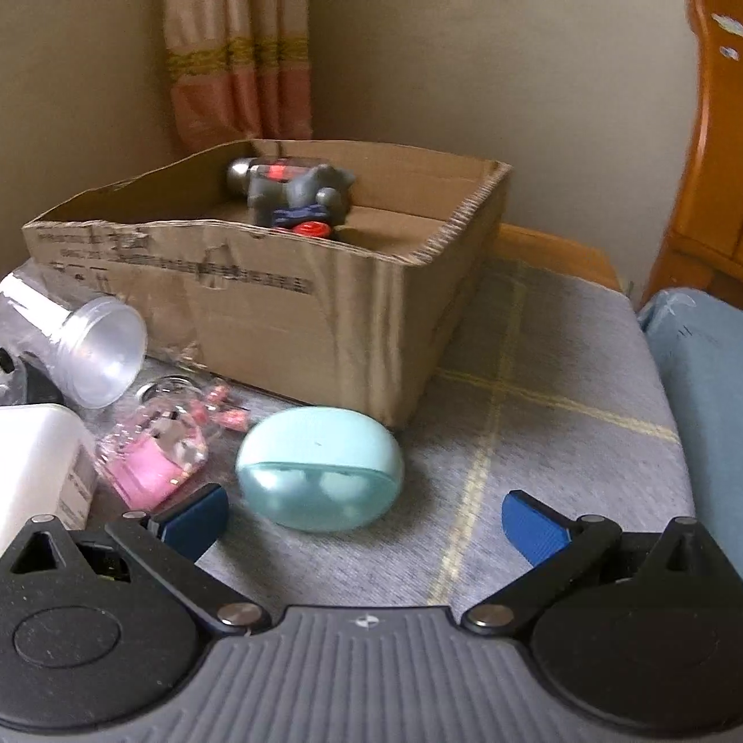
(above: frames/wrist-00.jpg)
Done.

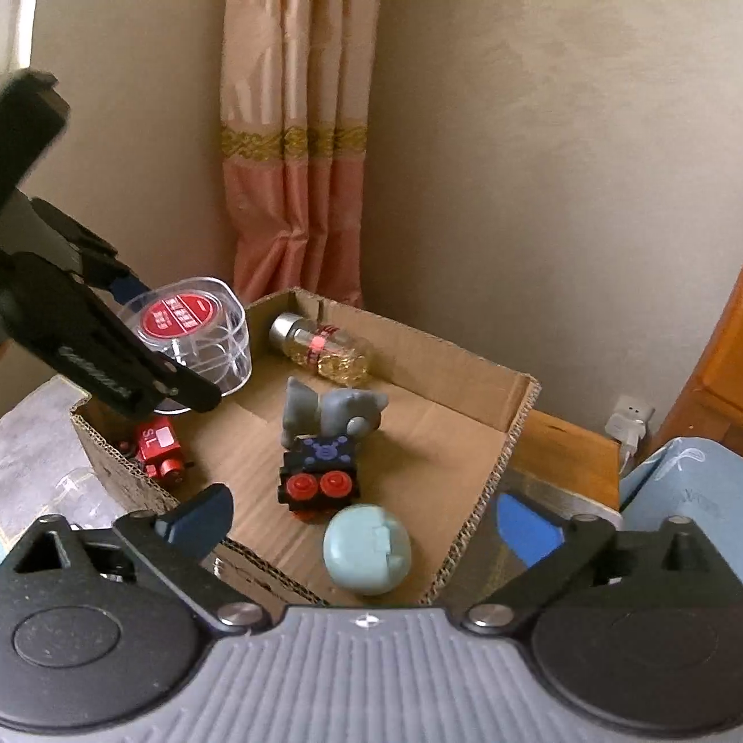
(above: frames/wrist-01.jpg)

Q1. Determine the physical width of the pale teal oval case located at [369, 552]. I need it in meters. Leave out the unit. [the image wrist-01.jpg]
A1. 0.052

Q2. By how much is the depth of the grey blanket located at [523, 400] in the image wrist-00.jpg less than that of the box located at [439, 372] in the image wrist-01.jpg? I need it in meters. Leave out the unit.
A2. 0.172

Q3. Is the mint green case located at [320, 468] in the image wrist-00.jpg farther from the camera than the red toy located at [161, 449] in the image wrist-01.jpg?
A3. no

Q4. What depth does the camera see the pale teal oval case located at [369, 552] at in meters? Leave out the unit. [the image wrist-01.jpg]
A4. 0.229

